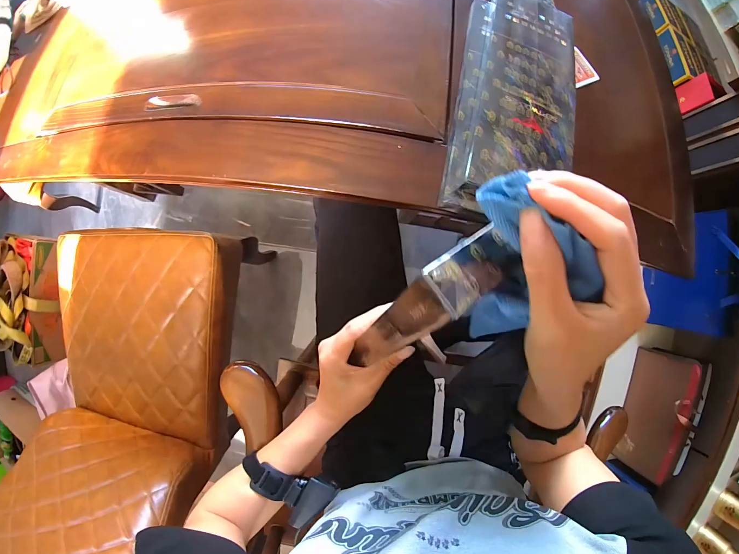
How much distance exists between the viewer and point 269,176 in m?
0.306

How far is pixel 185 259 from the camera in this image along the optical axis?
54.7 cm

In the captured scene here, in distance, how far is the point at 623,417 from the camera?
38.7 centimetres

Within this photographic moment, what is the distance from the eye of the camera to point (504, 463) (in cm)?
35.5

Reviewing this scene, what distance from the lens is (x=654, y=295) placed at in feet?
2.628

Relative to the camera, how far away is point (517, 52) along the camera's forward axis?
0.258 metres

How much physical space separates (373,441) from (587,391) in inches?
35.27

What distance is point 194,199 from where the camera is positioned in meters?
0.963

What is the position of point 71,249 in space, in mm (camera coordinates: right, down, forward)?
(-675, -62, 529)

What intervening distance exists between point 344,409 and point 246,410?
5.33 inches

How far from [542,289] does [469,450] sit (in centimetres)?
30.5

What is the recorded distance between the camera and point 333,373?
308 millimetres

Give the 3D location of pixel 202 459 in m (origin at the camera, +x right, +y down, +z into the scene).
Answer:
(-0.329, 0.359, 0.527)

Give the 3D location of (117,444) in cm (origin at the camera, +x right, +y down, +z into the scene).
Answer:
(-52.3, 34.8, 47.9)

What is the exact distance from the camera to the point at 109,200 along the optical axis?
0.959 metres

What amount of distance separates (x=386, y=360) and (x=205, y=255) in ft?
1.337
